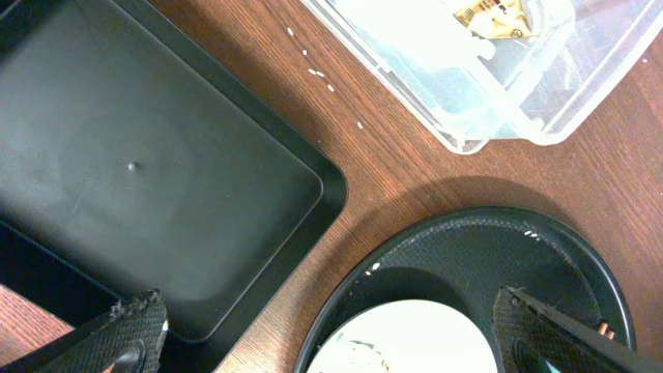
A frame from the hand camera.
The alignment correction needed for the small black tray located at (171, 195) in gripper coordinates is 0.12 m left and 0.04 m down.
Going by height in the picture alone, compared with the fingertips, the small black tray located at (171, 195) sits higher.
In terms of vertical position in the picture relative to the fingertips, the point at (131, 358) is further down.
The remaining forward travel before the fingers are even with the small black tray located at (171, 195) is 0.15 m.
